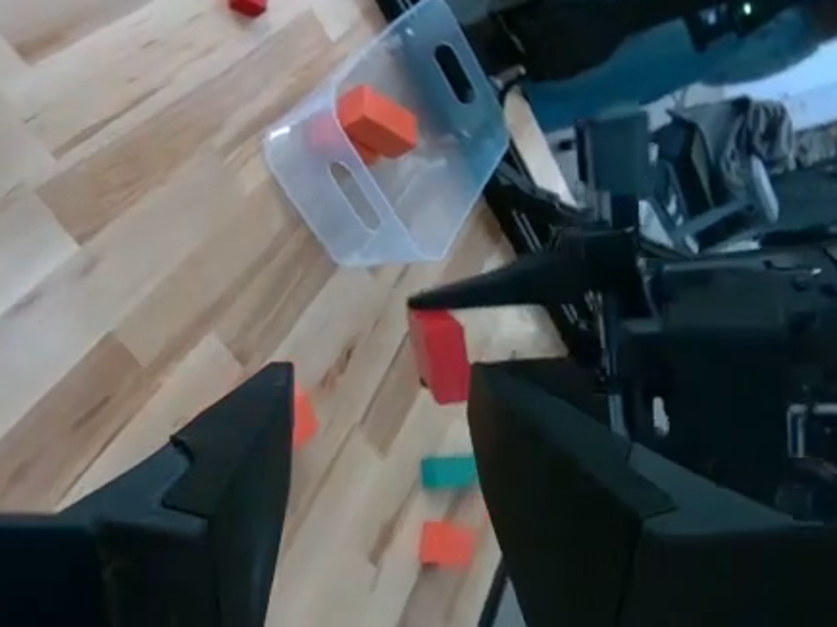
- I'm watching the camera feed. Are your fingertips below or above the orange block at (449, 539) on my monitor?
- above
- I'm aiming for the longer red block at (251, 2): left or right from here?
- left
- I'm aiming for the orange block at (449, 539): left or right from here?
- right
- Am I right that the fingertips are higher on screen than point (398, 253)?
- no
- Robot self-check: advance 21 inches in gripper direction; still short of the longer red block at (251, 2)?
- no
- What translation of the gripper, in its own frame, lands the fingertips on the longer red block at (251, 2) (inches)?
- 2.8 inches left; 3.7 inches up; 15.1 inches forward
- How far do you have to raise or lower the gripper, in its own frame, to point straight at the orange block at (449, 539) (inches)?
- 11.6 inches down
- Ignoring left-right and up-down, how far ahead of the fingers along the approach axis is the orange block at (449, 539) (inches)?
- ~11.5 inches
